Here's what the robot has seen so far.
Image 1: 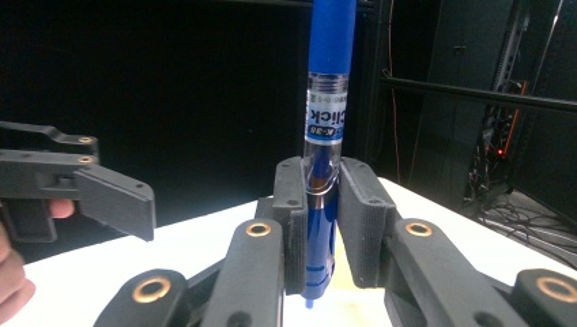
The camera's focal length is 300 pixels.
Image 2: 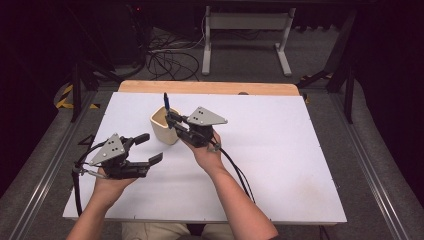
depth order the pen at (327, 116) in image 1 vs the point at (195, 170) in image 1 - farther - The point at (195, 170) in image 1
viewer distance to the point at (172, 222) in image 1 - 105.8 cm
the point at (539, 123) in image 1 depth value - 160.0 cm
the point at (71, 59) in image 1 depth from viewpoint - 79.1 cm
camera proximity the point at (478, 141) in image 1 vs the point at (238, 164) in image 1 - The point at (238, 164) in image 1
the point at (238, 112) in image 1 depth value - 110.4 cm
